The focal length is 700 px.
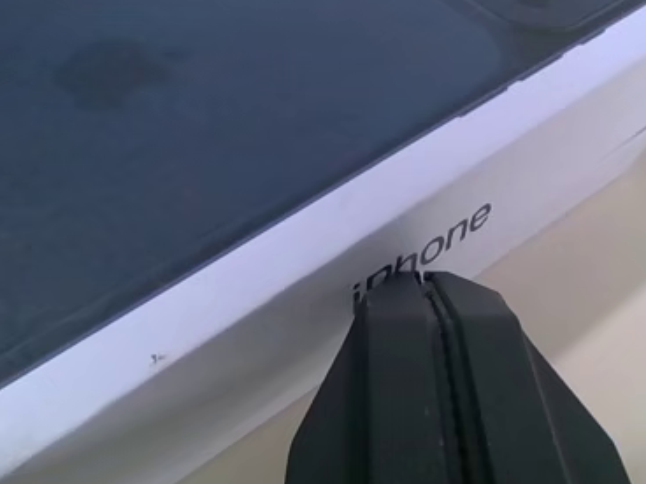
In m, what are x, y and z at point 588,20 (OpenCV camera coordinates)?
(0.044, -0.037, 0.113)

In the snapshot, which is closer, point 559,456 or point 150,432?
point 559,456

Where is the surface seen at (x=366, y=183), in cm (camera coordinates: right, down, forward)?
(0.6, -0.8, 9.1)

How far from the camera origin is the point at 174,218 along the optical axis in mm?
88

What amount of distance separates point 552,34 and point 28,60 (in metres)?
0.081

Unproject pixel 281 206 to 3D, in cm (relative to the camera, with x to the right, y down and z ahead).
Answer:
(-0.5, -0.5, 8.8)

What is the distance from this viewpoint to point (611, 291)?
0.439ft

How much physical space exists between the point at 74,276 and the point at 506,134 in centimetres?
6.0

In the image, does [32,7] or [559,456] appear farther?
[32,7]

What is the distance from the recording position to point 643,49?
0.358 ft

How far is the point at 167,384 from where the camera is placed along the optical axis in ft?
0.267

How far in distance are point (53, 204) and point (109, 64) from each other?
0.088 ft

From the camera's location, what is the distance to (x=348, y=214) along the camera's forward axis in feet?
0.288

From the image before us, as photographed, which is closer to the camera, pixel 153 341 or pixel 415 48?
pixel 153 341

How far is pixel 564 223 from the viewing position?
0.144 meters

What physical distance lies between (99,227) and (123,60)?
3.1 centimetres

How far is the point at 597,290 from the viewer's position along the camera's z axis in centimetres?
13.4

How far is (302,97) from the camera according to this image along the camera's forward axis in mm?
101

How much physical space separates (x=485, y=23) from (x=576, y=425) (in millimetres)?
70

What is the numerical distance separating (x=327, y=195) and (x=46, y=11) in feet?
0.186

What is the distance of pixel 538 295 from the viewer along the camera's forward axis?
0.437 feet
